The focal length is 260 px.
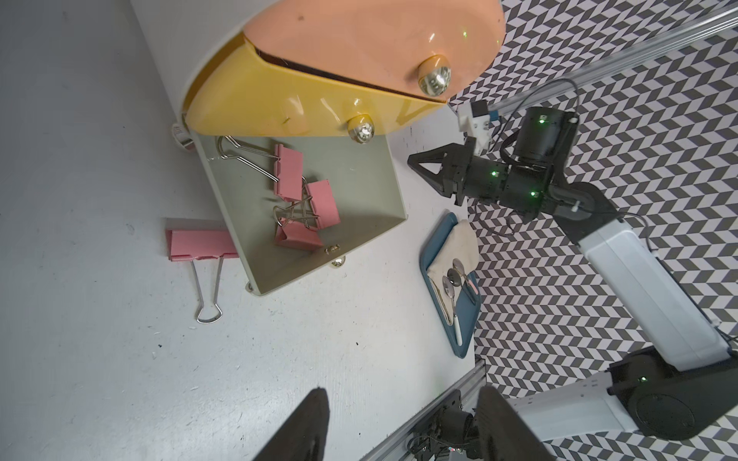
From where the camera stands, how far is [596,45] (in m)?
0.604

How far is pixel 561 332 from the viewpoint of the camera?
0.702 metres

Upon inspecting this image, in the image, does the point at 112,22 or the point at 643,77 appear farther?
the point at 643,77

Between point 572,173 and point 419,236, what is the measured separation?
1.555 feet

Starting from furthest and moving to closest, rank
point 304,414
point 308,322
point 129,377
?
1. point 308,322
2. point 129,377
3. point 304,414

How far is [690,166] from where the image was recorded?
568 millimetres

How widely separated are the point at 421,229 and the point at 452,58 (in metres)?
0.414

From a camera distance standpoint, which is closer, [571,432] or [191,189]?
[191,189]

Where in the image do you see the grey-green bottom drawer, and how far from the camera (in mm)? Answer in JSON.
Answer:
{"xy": [359, 179], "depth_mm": 341}

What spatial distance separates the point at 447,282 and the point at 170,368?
517 millimetres

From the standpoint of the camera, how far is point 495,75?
68.1 centimetres

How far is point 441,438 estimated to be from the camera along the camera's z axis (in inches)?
20.06

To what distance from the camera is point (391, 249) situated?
486 mm

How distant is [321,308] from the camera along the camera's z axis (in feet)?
1.134

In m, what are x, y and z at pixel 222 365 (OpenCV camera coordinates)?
(-0.161, 0.107, 0.248)

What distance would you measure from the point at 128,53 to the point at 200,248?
159mm

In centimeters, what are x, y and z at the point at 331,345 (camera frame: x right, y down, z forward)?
(-8.0, 12.9, 35.5)

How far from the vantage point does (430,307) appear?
1.908 feet
